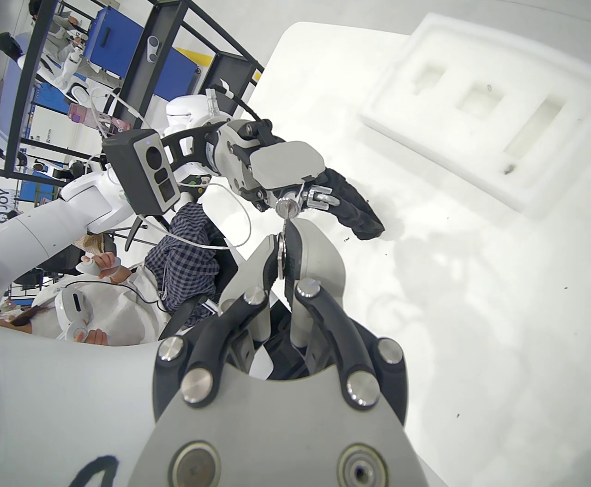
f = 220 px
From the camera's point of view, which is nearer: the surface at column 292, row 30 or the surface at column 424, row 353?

The surface at column 424, row 353 is closest.

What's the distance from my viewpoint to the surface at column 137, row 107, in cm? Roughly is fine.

83cm, roughly.

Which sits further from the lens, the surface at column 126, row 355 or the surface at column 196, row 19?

The surface at column 196, row 19 is further.

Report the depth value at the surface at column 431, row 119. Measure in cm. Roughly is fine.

About 35cm.

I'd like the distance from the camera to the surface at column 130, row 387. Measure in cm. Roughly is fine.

Around 28cm.

